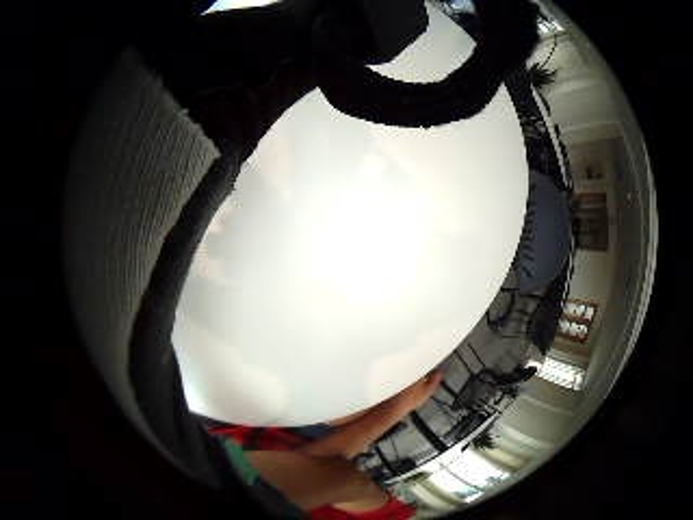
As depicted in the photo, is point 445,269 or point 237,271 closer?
point 237,271

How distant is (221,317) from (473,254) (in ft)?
0.645

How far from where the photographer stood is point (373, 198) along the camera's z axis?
0.094 meters

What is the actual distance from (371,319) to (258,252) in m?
0.079

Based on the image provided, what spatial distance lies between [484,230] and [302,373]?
19.5cm

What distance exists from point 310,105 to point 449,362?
243.8cm

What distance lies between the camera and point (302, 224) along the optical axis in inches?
3.33

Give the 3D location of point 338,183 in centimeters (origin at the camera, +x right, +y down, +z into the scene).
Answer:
(-0.7, -3.8, 8.8)

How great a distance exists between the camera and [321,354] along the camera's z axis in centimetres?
9.3

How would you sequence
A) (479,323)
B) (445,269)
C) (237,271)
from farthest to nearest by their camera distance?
(479,323) → (445,269) → (237,271)

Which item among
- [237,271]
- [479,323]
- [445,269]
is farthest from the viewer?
[479,323]

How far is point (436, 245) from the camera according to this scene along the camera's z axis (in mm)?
111

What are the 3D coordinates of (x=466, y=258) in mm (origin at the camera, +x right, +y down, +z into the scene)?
(100, 8, 124)

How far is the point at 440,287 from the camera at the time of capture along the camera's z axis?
0.116 meters

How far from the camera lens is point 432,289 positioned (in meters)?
0.113

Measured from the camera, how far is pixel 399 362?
114 millimetres

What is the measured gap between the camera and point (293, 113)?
0.257 ft

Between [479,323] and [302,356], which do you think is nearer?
[302,356]

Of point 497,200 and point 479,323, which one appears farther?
point 479,323

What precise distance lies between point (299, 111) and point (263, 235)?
80mm

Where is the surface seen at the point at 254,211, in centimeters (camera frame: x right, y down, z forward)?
(-5.2, -2.1, 7.8)

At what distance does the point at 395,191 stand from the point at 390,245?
0.112 feet

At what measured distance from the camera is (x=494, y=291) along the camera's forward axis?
0.508 ft
